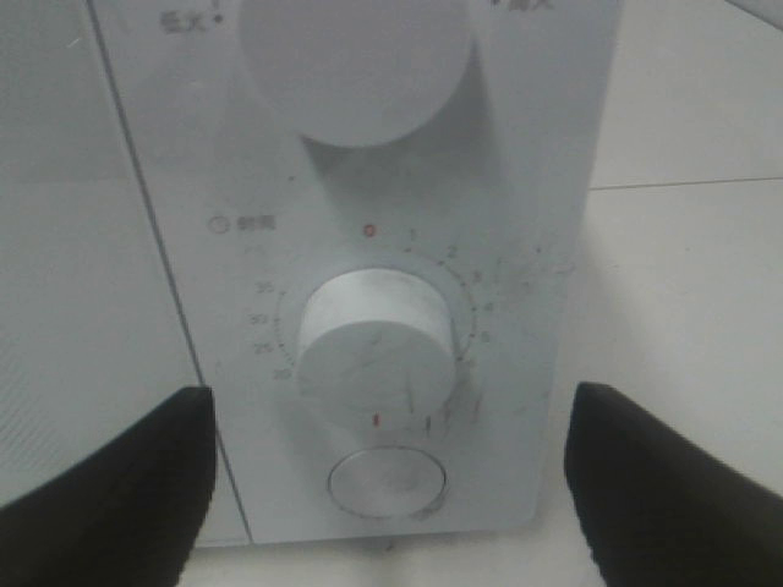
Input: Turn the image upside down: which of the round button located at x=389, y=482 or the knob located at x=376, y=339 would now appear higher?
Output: the round button
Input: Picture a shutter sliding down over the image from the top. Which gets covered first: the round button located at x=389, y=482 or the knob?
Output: the knob
